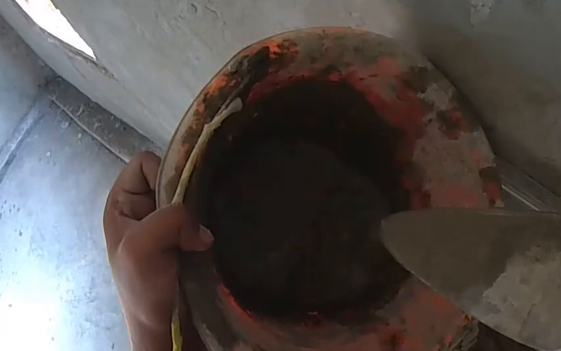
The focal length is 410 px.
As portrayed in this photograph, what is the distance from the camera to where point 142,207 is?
255 mm

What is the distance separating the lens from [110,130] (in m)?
2.584

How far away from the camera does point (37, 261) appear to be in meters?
2.409

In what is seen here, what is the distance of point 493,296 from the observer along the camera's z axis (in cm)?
20.9

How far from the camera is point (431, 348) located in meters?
0.302

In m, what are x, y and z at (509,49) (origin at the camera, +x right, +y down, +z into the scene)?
(0.160, -0.102, 0.256)

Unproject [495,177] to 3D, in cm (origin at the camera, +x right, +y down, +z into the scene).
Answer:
(19.4, -0.3, 33.2)

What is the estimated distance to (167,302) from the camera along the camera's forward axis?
22.7 cm

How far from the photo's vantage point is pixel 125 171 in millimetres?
255

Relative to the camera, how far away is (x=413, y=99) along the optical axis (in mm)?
345

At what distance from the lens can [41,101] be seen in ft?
8.798

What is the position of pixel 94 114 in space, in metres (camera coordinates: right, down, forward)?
(-1.282, -0.457, 2.525)
